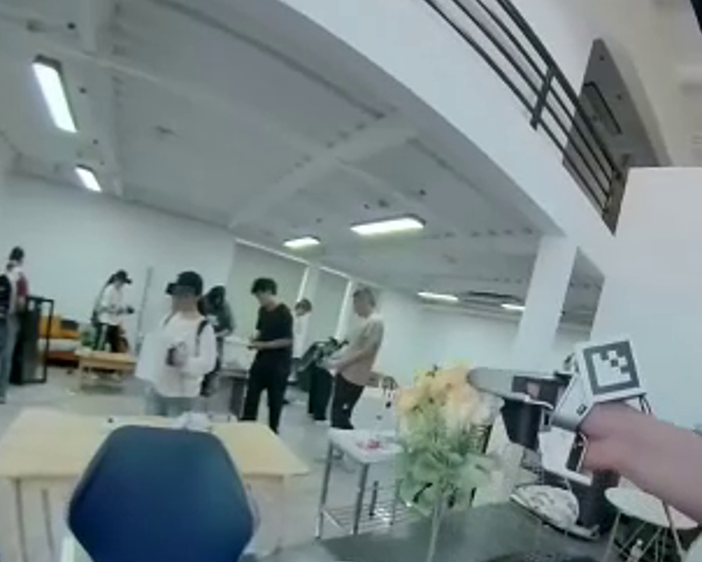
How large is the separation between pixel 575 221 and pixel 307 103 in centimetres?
223.3

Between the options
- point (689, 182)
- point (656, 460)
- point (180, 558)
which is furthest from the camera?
point (689, 182)

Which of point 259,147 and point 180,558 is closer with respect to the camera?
point 180,558

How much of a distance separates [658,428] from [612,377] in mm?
74

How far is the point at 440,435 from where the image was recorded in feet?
1.157

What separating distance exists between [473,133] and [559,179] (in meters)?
0.931

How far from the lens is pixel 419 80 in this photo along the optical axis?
6.106 ft

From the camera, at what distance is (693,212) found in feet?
7.539

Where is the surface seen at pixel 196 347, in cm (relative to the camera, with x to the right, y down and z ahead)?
(-99.5, 37.0, 233.4)

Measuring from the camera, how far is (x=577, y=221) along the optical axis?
2.606 metres

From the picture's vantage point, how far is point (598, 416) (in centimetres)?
26.1

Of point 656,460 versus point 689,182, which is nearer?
point 656,460

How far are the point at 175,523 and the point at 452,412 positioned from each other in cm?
80.8

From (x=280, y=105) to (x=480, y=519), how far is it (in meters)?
3.422

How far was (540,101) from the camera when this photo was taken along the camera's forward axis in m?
2.525

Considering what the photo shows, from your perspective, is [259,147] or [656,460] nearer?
[656,460]

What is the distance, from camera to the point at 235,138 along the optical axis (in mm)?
3611

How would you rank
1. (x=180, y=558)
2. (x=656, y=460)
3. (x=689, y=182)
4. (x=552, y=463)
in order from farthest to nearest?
(x=689, y=182)
(x=180, y=558)
(x=552, y=463)
(x=656, y=460)

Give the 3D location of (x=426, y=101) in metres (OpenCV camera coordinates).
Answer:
(0.334, -0.964, 1.883)

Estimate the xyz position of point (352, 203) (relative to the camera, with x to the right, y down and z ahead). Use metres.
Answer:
(-0.003, -0.888, 4.332)

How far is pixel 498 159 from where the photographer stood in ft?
7.054

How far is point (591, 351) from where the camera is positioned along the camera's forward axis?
28.9cm

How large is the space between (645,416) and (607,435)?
4.6cm
